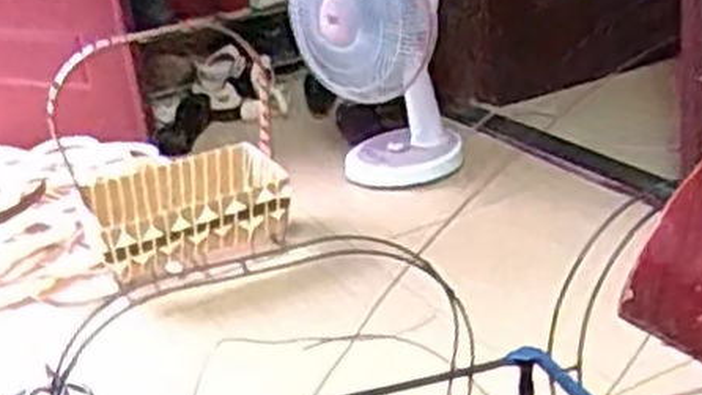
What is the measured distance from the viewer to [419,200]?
2036 mm

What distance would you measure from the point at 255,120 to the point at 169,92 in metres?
0.248

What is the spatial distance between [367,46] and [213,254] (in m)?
0.484

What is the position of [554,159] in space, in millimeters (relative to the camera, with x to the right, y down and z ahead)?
(402, -75, 1988)

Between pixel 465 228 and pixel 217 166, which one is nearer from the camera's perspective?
pixel 217 166

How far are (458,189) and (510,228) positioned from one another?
128mm

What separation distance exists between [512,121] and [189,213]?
2.823 ft

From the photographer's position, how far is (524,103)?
88.21 inches

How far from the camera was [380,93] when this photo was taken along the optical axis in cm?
195.1

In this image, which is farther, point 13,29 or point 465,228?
point 13,29

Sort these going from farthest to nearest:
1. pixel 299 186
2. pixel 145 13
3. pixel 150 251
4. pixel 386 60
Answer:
pixel 145 13
pixel 299 186
pixel 386 60
pixel 150 251

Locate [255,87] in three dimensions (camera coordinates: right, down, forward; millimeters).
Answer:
(-226, -262, 2381)

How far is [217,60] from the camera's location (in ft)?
7.860

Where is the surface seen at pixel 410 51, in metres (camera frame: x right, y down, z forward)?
(0.110, -0.274, 1.877)

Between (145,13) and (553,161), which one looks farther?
(145,13)

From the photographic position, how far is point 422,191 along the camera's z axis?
2.023 meters

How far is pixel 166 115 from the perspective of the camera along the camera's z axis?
2.518 metres

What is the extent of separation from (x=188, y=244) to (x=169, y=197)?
0.329 ft

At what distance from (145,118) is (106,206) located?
1.552 feet

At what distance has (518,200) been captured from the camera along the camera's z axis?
189.6 centimetres

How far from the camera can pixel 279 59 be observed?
2487 mm

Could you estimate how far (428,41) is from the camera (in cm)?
190.4

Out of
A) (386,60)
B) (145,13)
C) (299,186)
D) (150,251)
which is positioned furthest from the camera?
(145,13)
